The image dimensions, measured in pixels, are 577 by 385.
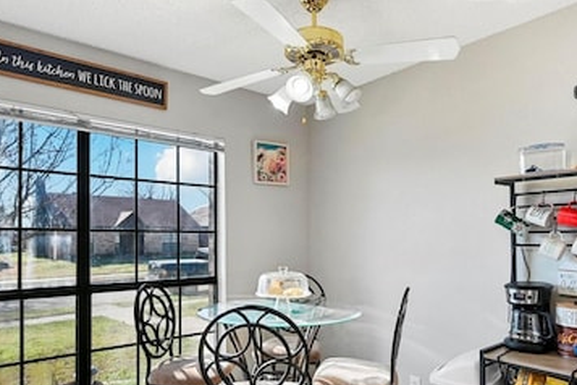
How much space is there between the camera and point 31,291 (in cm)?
256

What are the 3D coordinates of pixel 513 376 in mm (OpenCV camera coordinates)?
(1157, 946, 2157)

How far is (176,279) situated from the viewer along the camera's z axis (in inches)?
123

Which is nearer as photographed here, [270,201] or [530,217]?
[530,217]

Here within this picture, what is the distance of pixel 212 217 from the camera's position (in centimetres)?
339

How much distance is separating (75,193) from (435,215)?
227 cm

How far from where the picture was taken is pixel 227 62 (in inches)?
119

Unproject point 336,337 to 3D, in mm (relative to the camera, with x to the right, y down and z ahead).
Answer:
(394, 1173, 3447)

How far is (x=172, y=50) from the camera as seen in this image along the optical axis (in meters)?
2.86

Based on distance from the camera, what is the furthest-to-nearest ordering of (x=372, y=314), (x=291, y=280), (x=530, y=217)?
(x=372, y=314)
(x=291, y=280)
(x=530, y=217)

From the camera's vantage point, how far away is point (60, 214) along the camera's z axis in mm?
2731

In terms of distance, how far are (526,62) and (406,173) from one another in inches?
37.4

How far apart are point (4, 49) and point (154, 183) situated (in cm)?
111

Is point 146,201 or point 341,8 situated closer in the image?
point 341,8

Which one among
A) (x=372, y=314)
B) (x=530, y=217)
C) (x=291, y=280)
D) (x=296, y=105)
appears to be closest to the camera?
(x=530, y=217)

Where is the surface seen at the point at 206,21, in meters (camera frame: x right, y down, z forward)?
(-0.44, -0.90, 2.49)

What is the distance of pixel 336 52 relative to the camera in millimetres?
1982

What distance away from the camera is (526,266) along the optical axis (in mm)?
2322

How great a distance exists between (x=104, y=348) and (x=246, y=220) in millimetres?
1323

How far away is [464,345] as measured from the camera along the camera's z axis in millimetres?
2555

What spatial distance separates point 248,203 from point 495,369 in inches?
80.9

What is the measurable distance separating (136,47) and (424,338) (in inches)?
101
